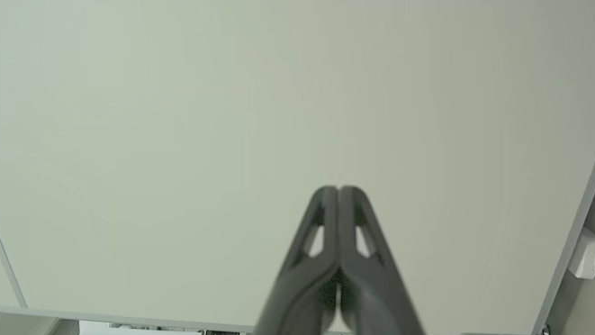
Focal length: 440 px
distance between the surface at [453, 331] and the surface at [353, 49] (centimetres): 68
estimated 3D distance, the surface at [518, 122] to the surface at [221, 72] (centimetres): 50
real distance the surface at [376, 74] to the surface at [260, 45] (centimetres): 19
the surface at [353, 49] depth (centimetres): 69
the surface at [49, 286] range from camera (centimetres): 102
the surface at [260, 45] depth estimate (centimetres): 71
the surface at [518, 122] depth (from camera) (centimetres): 71
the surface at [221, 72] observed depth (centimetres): 74
